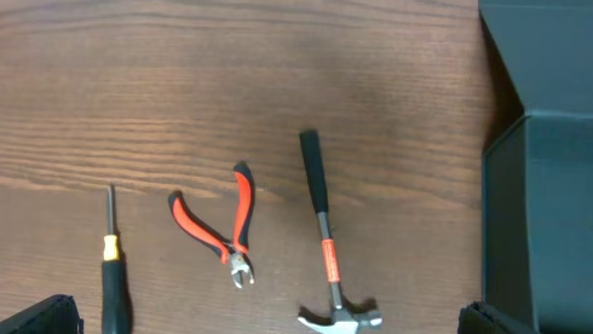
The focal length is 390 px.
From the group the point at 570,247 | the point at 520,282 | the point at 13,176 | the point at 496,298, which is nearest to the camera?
the point at 520,282

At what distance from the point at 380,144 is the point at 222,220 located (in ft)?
0.535

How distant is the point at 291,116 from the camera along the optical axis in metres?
0.388

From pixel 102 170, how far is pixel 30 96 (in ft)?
0.439

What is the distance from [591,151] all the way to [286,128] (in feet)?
0.838

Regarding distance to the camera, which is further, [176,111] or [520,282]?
[176,111]

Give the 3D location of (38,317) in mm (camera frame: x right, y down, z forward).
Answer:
(-53, 31, 75)

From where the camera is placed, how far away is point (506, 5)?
0.414 meters

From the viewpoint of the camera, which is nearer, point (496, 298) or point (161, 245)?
point (496, 298)

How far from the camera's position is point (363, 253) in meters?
0.341

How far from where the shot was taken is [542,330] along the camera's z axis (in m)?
0.309

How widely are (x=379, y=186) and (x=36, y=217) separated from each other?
0.333 meters

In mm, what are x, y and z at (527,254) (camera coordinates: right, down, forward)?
(149, 57, 261)

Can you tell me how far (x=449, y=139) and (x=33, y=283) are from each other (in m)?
0.410

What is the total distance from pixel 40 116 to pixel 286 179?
0.278 metres

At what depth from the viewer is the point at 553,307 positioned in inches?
12.37

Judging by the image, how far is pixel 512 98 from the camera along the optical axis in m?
0.382

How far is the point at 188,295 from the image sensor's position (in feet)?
1.102

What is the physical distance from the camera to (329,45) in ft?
1.356

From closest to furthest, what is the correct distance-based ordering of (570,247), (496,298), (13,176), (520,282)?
(520,282) → (496,298) → (570,247) → (13,176)

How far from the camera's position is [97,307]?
336mm

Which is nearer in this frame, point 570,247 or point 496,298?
point 496,298

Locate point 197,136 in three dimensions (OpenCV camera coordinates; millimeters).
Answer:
(-99, -31, 388)
